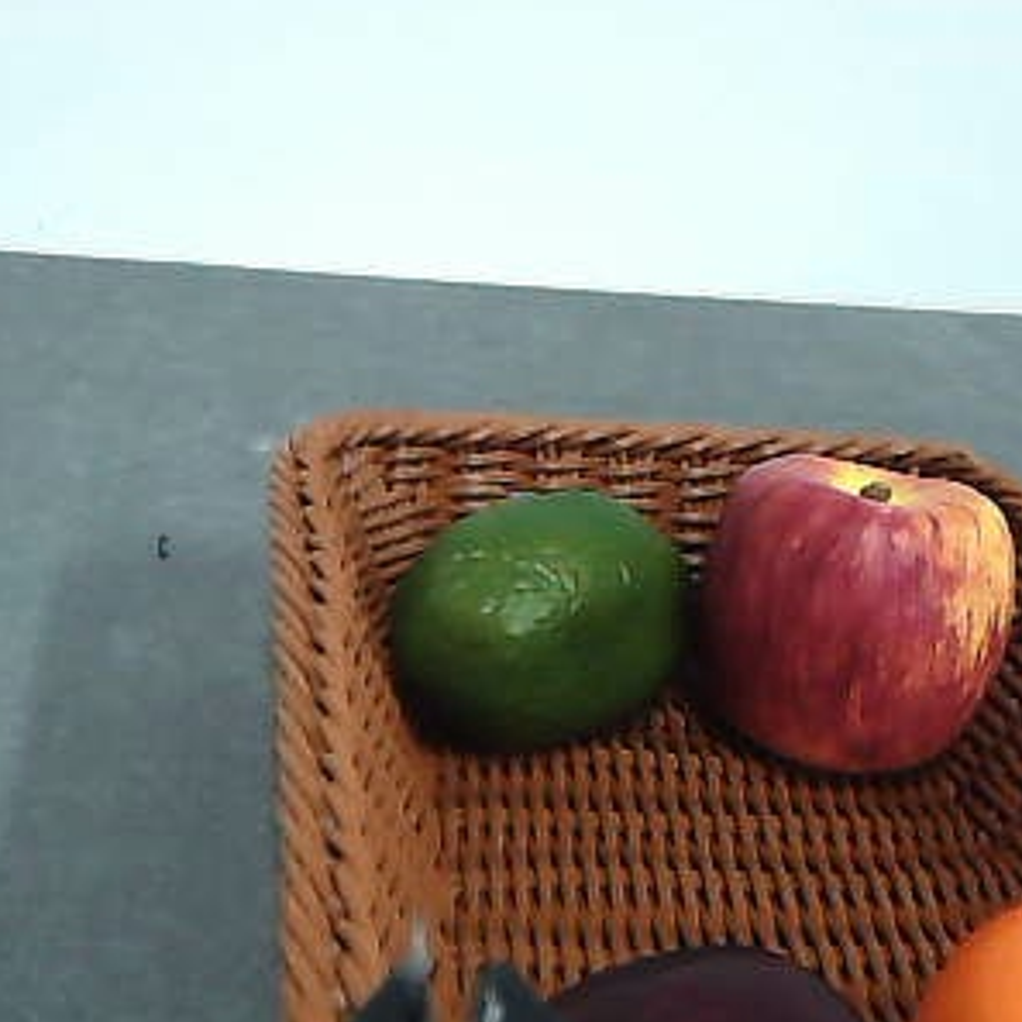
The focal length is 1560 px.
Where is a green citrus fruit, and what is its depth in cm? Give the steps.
Pixel: (541, 610)
Opposite edges: (395, 632), (683, 608)
Size in the image = √((683 - 395)² + (632 - 608)²) = 289 px
Real size ≈ 6.9 cm
Depth = focal length · real size / size in the image = 1560 · 6.9 / 289 = 37.2 cm
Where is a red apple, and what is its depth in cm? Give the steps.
Pixel: (855, 600)
Opposite edges: (702, 589), (1003, 646)
Size in the image = √((1003 - 702)² + (646 - 589)²) = 306 px
Real size ≈ 6.8 cm
Depth = focal length · real size / size in the image = 1560 · 6.8 / 306 = 34.7 cm
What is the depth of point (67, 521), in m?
0.481
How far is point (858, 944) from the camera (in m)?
0.328
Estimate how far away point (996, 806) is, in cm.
36.3
